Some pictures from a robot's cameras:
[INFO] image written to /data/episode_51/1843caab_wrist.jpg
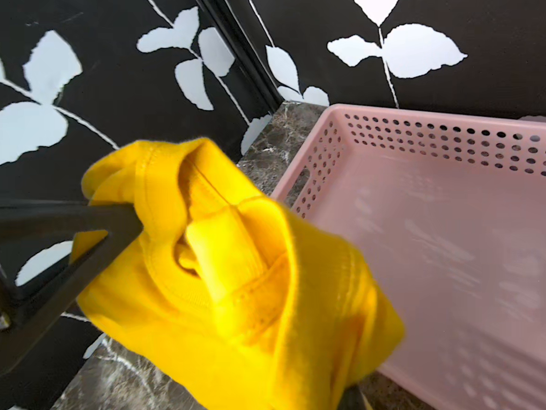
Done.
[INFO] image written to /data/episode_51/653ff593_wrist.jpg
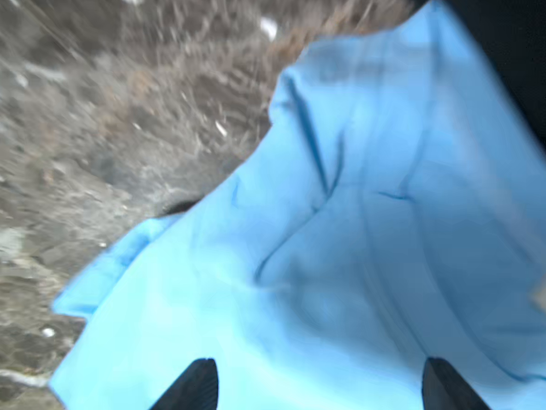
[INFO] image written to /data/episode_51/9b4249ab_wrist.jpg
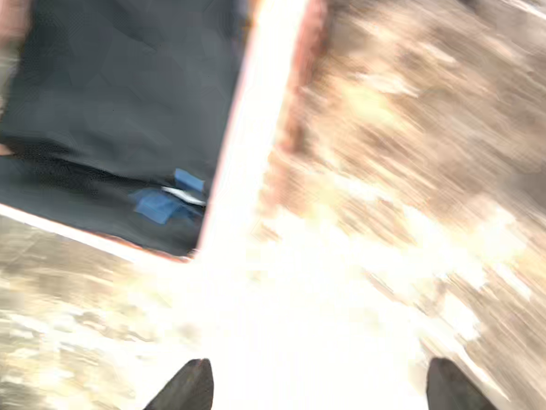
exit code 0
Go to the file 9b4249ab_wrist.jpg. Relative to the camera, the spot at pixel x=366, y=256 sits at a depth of 244 millimetres.
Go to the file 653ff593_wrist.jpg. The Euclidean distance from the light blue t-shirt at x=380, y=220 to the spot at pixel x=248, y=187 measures 54 millimetres.
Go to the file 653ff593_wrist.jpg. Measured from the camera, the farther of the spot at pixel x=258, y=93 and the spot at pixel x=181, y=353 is the spot at pixel x=181, y=353.
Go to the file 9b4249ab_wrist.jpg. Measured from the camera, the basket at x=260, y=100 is 195 millimetres away.
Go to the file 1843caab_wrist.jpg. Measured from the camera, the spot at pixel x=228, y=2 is 551 millimetres away.
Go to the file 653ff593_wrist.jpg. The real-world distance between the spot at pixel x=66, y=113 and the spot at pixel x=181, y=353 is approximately 111 millimetres.
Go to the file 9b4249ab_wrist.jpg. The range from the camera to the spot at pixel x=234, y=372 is 281 millimetres.
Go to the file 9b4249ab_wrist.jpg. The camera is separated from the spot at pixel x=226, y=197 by 195 millimetres.
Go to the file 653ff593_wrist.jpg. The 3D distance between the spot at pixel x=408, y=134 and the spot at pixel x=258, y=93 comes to 61 millimetres.
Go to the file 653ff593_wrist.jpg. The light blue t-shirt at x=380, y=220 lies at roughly 120 millimetres from the camera.
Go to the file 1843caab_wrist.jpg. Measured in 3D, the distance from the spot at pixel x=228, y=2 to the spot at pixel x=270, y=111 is 194 millimetres.
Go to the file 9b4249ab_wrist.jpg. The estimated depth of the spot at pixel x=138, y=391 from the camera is 314 millimetres.
